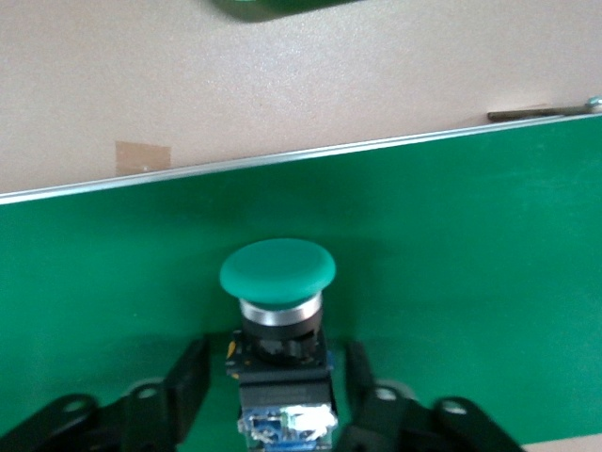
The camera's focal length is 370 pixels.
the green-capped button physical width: 3.9cm.
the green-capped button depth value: 11.9cm.
